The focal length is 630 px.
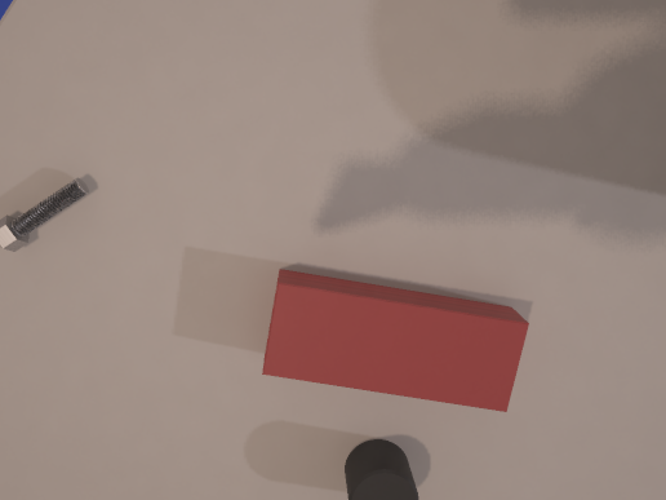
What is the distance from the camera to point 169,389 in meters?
0.29

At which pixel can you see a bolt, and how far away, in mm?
(36, 216), 256 mm

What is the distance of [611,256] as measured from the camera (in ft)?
0.93

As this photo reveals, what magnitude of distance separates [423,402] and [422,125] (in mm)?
126

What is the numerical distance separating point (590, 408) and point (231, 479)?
0.17m

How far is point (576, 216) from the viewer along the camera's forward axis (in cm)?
27.9

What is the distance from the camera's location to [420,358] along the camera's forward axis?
266mm

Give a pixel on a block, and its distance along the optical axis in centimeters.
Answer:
(394,341), 26.3 centimeters

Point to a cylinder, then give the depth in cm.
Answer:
[380,486], 27.3 cm

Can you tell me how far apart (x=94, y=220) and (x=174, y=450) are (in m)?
0.11

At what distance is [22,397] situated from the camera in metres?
0.28

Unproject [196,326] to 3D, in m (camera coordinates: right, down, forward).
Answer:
(-0.061, 0.034, 0.281)

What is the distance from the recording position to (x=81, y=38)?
0.25 metres

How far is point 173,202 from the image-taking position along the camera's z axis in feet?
0.88

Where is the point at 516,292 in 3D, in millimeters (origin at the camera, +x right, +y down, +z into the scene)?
(82, 19, 286)

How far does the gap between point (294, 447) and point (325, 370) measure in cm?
5.5

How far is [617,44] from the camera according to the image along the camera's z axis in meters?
0.26
